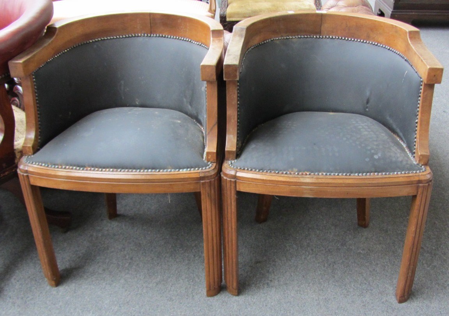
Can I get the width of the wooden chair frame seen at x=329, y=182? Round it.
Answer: roughly 51cm
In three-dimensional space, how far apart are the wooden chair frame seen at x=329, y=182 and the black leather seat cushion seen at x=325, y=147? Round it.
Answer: Roughly 10cm in a straight line.
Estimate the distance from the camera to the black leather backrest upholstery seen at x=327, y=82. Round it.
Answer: About 188cm.
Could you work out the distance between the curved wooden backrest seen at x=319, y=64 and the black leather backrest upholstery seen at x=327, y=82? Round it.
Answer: ~6cm
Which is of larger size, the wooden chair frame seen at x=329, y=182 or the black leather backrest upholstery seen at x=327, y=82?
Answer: The wooden chair frame, I'd say.
